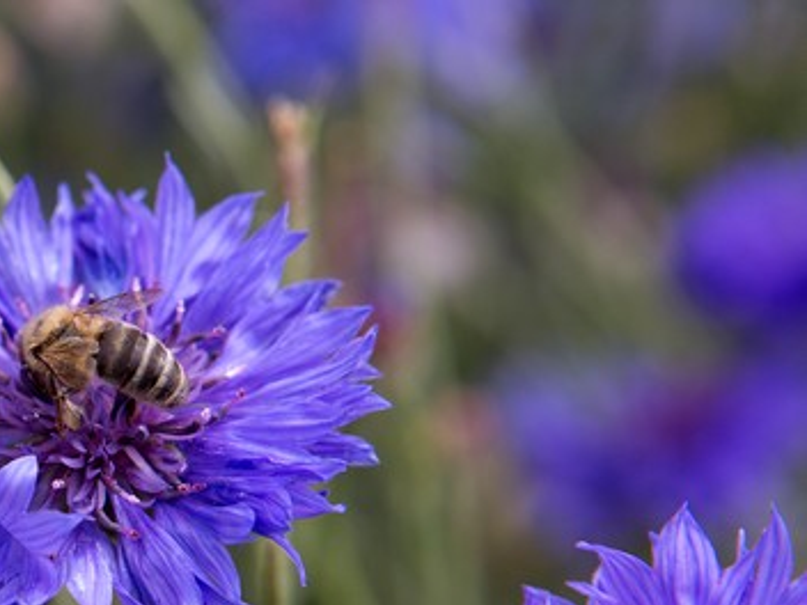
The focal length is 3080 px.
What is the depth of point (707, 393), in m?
0.389
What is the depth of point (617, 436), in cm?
39.2
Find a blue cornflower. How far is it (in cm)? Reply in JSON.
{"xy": [118, 450], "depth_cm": 22.8}
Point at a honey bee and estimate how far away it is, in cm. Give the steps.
Position in the image: (99, 356)
Endpoints: (17, 344), (182, 365)
Size in the image = √((182 - 17)² + (365 - 344)²) = 166 px
Physical size ≈ 1.2 cm
Distance = focal length × physical size / size in the image = 3080 × 1.2 / 166 = 22.3 cm
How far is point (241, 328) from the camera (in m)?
0.226
